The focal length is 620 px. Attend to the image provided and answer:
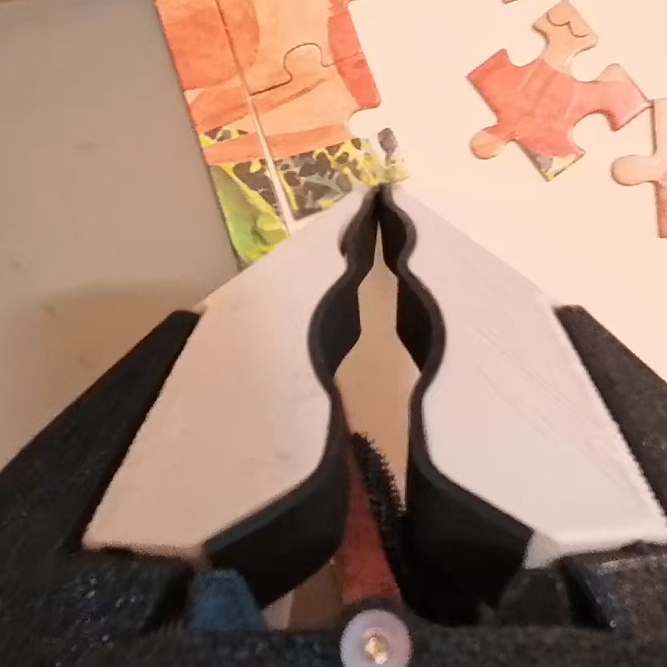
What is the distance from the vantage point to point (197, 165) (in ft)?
0.54

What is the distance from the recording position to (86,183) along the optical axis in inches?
6.71

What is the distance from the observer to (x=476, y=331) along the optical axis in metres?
0.09

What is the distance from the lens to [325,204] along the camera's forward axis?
158 mm

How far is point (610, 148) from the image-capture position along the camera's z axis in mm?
141

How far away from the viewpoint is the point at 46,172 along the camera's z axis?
0.17 m

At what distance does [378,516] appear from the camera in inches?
6.58

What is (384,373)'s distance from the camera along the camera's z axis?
0.16 meters

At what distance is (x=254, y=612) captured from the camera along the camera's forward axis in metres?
0.06
